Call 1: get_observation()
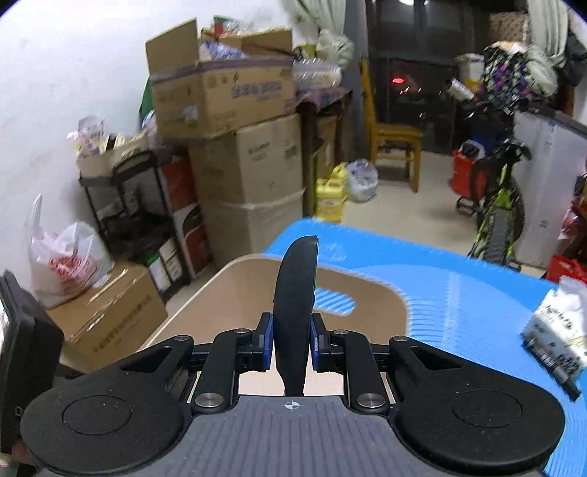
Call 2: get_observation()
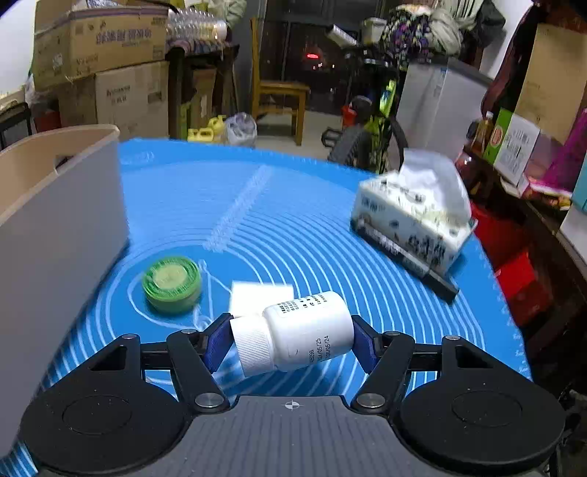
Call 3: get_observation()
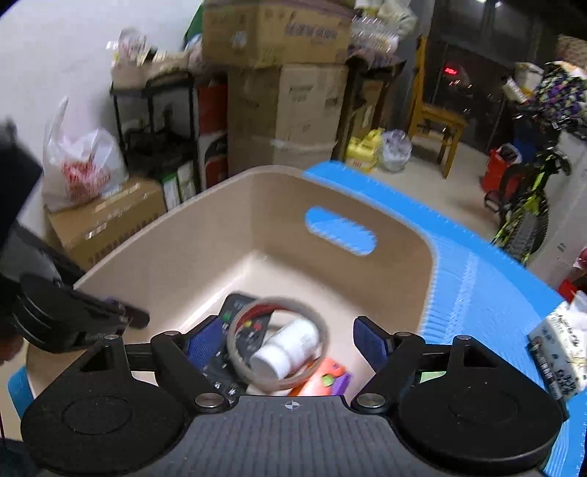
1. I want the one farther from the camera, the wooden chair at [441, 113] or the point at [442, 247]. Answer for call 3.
The wooden chair at [441, 113].
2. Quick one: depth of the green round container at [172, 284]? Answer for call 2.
19.7 cm.
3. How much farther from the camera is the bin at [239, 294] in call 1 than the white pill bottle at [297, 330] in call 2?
21.0 cm.
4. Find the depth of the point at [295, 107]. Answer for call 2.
191.6 cm.
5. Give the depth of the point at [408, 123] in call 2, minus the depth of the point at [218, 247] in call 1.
20.5 cm.
